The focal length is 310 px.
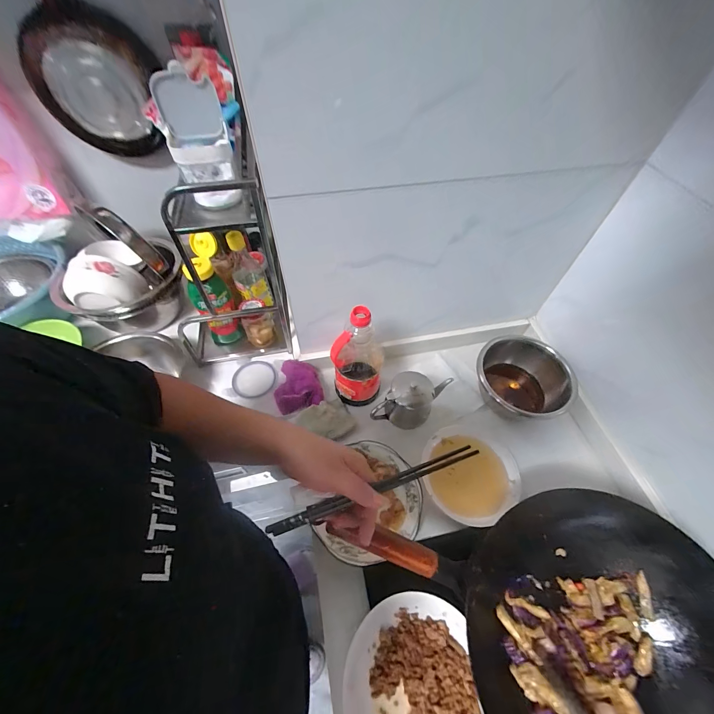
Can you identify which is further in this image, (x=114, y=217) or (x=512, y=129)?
(x=114, y=217)

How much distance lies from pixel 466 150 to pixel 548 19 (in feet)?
0.429

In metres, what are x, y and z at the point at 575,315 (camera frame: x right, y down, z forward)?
(0.459, -0.087, 0.662)

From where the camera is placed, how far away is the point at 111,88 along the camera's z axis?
630mm

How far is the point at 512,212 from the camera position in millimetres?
508

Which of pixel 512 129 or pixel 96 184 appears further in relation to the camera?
pixel 96 184

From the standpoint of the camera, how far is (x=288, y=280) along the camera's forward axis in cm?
57.4

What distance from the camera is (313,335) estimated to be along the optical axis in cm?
68.1

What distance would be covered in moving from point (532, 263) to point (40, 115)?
3.479ft

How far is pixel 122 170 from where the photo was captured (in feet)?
2.499

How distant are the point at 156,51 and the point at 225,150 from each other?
22.41 inches

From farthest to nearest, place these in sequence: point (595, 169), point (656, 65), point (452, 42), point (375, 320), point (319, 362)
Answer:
point (319, 362) > point (375, 320) > point (595, 169) > point (656, 65) > point (452, 42)

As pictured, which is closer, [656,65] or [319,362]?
[656,65]

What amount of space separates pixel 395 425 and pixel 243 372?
380 millimetres

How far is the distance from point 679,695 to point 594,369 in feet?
1.590

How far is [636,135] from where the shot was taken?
1.454 feet

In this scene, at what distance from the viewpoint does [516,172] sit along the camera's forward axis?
45.8cm

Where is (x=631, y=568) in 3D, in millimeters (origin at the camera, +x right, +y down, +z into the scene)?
(390, 300, 447)

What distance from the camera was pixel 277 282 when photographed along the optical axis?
0.623 m

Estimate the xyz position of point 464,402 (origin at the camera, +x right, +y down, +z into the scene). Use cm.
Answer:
(24.2, 10.2, 70.6)

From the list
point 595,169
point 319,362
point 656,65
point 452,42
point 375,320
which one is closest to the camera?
point 452,42

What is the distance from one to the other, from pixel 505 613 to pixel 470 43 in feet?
2.182

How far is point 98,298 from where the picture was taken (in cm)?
67.7
